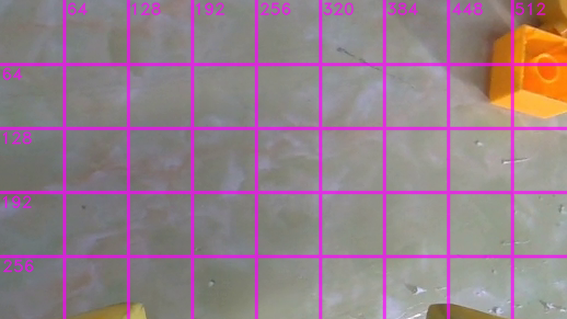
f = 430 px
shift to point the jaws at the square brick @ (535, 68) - 0.109 metres to the right, 0.018 metres up
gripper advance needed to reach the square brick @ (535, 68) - 0.118 metres
